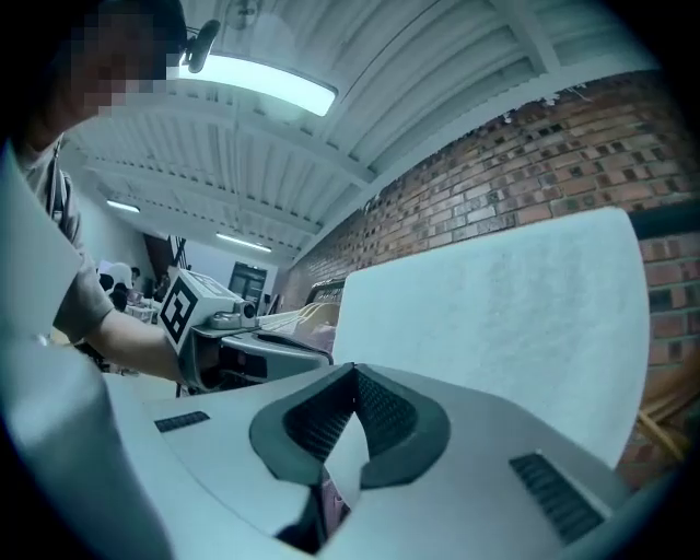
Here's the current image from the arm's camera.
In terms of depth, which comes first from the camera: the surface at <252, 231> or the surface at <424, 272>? The surface at <424, 272>.
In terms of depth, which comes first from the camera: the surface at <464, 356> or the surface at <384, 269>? The surface at <464, 356>.
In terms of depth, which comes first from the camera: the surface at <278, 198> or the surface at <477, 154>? The surface at <477, 154>.
